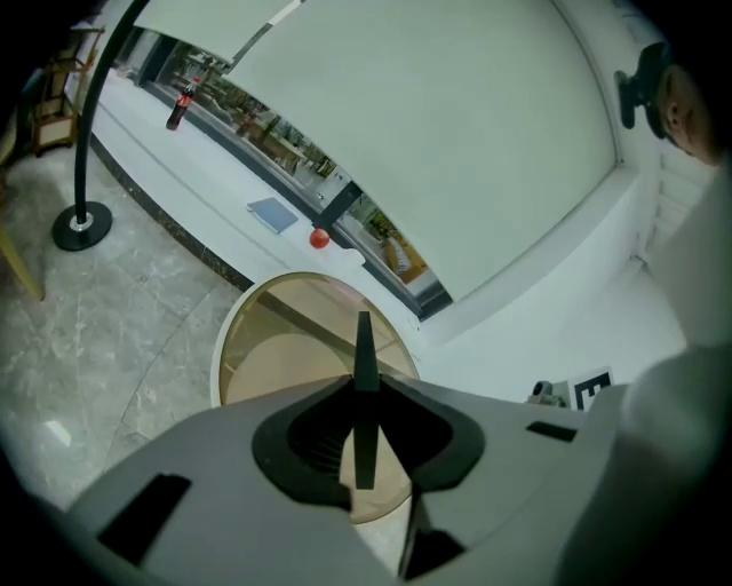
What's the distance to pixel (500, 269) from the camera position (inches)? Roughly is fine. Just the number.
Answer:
36
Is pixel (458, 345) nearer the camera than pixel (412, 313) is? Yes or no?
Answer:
yes
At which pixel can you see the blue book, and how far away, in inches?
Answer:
(271, 213), 22 inches
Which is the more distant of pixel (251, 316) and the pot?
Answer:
not found
